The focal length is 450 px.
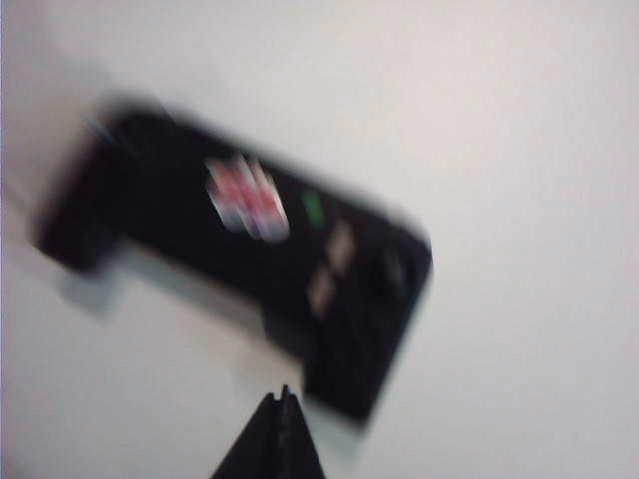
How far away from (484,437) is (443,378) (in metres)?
0.037

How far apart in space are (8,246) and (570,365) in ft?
1.191

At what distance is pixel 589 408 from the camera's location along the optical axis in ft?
0.811

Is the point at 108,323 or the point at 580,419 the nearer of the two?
the point at 580,419

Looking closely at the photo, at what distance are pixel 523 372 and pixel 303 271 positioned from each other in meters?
0.135

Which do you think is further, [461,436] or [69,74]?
[69,74]

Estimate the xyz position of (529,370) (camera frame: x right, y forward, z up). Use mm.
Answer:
(114, 254, -74)

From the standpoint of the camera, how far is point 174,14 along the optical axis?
0.989ft

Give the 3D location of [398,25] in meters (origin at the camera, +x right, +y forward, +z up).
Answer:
(0.045, 0.279, 0.130)

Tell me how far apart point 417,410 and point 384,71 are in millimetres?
203

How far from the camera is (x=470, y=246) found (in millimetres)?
265

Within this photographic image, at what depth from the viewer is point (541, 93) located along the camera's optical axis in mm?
264

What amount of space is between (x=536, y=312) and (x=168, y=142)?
0.233 meters

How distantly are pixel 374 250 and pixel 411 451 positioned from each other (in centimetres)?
11.9

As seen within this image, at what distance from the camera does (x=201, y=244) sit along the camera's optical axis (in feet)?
0.856

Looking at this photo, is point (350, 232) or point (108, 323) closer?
point (350, 232)

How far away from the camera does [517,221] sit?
0.262 metres

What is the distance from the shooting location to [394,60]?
0.914 ft

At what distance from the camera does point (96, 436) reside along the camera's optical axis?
28.9 centimetres

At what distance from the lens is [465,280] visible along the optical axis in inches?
10.40

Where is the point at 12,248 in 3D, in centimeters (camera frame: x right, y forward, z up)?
(-21.4, 31.2, -0.7)
